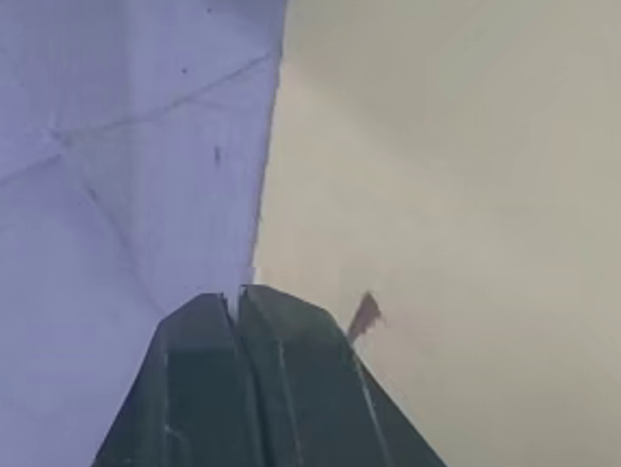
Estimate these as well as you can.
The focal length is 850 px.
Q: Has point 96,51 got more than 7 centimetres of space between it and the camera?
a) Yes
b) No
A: a
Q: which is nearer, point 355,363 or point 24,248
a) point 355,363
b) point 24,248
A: a
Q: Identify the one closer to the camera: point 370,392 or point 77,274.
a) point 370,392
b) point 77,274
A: a
